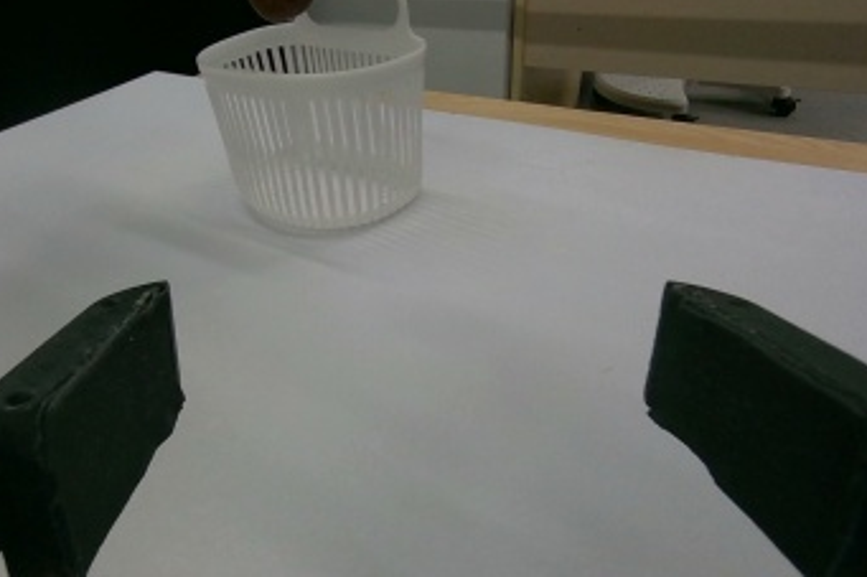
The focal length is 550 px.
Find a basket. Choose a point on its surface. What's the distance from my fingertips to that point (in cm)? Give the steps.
Where the fingertips would meet: at (406, 303), depth ~ 11.2 cm
Basket: at (314, 85), depth ~ 27.4 cm
Ahead = object depth - fingertip depth = 27.4 - 11.2 = 16.2 cm
Right of the fingertips ~ -3.3 cm
Down from the fingertips ~ -9.9 cm
Total distance = sqrt(ahead**2 + right**2 + down**2) = sqrt(16.2**2 + (-3.3)**2 + (-9.9)**2) = 19.3 cm
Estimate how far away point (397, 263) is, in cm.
30.0
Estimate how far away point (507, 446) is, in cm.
20.0
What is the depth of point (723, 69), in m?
1.217
